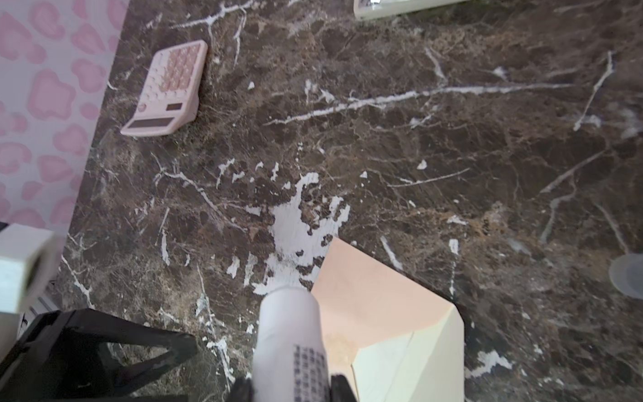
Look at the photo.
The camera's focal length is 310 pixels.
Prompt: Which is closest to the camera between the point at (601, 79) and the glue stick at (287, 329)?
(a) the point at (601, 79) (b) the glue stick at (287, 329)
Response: b

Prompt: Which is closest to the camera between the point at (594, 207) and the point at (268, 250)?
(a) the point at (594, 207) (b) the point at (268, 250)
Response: a

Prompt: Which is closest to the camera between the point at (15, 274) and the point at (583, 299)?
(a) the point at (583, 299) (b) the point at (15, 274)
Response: b

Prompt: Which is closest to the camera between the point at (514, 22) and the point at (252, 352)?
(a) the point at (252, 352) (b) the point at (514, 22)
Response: b

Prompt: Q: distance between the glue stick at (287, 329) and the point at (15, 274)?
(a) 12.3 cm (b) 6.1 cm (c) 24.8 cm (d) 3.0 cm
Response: a

